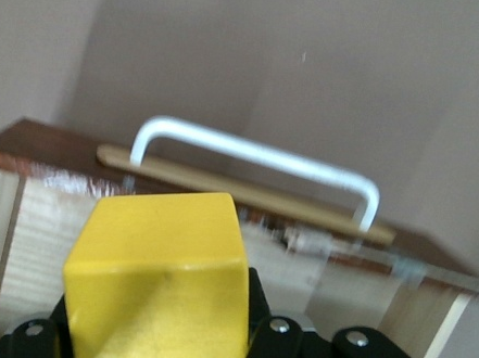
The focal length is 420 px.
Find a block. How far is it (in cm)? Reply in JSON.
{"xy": [154, 290], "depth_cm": 11.3}
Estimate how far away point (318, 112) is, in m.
0.412
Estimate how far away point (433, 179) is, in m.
0.440
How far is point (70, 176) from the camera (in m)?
0.222
